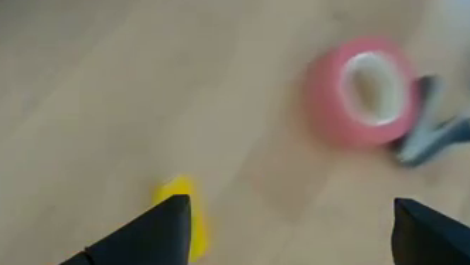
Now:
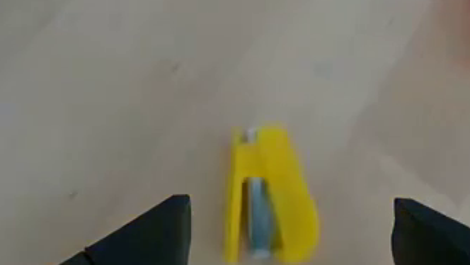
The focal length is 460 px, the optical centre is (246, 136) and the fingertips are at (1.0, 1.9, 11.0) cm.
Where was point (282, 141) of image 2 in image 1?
[187, 184]
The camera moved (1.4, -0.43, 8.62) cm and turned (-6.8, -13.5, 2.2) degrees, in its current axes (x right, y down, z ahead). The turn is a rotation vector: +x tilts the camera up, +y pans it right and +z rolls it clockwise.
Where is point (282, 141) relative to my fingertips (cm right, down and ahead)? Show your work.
Match in image 1: (187, 184)
Lens distortion: small
With the camera's turn undone = (187, 184) rotated by (6.8, 13.5, -2.2) degrees = (297, 129)
Disparity in x = 297 − 282 = 15 px
Pixels from centre = 297 − 246 = 51 px
Depth = (focal length × move right − pixels from centre × move ahead) / disparity = (460 × 1.4 − 51 × 8.62) / 15 = (644 − 439.62) / 15 = 204.38 / 15 = 13.6 cm
Right of the camera = (x − centre x) × depth / focal length = (282 − 246) × 13.6 / 460 = 1.1 cm
Down from the camera = (y − centre y) × depth / focal length = (141 − 136) × 13.6 / 460 = 0.1 cm
From the fingertips = (right, down, depth) − fingertips = (1.1, 0.1, 13.6) − (1.0, 1.9, 11.0) = (0.1, -1.8, 2.6) cm
Would the fingertips close on that exact spot? no
